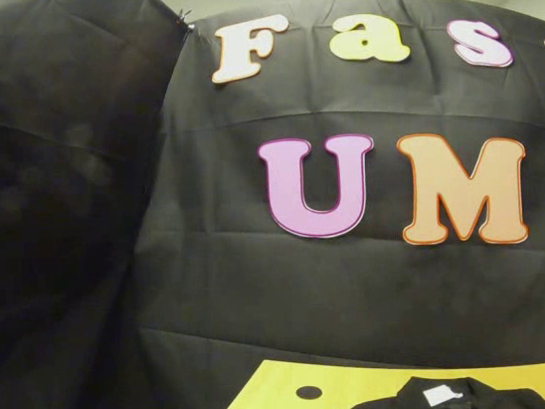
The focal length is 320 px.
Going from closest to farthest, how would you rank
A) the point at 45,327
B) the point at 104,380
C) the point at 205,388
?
the point at 45,327 < the point at 104,380 < the point at 205,388

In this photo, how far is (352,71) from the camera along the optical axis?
801 millimetres

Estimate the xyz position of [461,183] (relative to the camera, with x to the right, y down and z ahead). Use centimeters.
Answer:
(43.8, -7.9, 64.3)

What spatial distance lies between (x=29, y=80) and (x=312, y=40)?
77.5 cm

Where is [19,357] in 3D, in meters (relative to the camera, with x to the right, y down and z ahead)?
(-0.447, 0.277, 0.356)

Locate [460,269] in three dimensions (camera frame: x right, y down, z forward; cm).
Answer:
(43.8, 14.2, 62.1)

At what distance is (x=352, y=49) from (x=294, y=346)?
957 mm

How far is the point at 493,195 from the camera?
610 mm

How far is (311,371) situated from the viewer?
0.553m

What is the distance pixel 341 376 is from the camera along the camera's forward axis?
0.526 metres

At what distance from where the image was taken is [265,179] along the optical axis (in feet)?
2.757

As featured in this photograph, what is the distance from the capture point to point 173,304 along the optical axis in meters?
0.850

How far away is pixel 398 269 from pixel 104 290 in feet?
2.276

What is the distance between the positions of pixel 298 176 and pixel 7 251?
68.1 cm

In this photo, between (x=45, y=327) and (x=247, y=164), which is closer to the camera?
(x=45, y=327)

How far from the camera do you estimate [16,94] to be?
16.47 inches

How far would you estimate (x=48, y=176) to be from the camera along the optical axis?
1.678 ft

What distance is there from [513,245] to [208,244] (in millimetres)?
804

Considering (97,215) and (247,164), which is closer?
(97,215)

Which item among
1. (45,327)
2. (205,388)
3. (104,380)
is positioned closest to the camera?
(45,327)

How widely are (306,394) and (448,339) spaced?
0.390 meters

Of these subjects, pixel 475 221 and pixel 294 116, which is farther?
pixel 294 116

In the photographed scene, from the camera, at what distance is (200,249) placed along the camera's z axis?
86.7 centimetres
